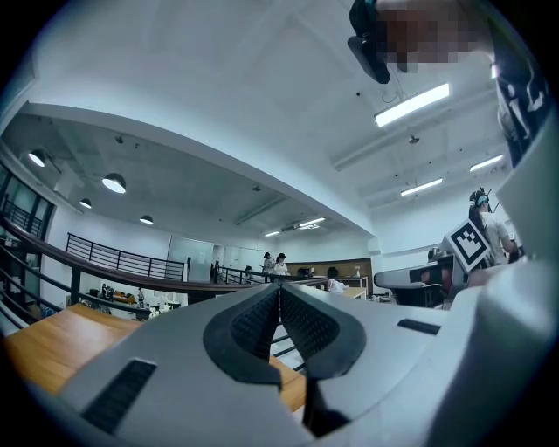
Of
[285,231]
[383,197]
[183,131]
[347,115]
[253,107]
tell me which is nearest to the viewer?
[183,131]

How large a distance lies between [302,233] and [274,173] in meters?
5.139

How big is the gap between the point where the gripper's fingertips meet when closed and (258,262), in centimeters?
648.8

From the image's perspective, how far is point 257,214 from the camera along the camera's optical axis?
5530 mm

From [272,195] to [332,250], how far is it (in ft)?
11.355

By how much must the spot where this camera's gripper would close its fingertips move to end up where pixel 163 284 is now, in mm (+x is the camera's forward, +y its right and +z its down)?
(569, -772, 373)

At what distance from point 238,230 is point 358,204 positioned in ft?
18.818

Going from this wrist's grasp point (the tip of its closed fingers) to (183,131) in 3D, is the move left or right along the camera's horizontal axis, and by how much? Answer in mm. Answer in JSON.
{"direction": "left", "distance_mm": 868}

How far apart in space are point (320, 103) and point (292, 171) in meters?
1.500

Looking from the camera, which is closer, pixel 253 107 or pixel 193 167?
pixel 253 107

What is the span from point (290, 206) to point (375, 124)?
376.5cm

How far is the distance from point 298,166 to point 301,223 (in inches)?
152.47

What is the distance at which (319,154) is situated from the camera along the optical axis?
2612 millimetres

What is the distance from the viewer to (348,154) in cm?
277.4

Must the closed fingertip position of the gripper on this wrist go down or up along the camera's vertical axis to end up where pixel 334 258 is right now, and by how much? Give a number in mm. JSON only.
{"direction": "down", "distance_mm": 1555}

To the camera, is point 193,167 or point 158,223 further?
point 158,223

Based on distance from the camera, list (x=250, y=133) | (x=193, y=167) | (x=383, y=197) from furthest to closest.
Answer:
(x=383, y=197) → (x=193, y=167) → (x=250, y=133)

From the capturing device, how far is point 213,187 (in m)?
4.052

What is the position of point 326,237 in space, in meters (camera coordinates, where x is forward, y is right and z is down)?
(5.730, 2.212, 0.758)

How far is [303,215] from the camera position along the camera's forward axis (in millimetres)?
5737

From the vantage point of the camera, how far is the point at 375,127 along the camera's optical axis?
2032 mm

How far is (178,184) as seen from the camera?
378.5cm

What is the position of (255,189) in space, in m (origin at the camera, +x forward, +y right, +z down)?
(3.081, -0.517, -0.747)

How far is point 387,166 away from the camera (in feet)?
9.167

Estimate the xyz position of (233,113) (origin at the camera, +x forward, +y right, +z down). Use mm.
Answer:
(1377, -559, -1395)

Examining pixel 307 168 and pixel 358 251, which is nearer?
pixel 307 168

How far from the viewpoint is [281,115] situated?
2065 mm
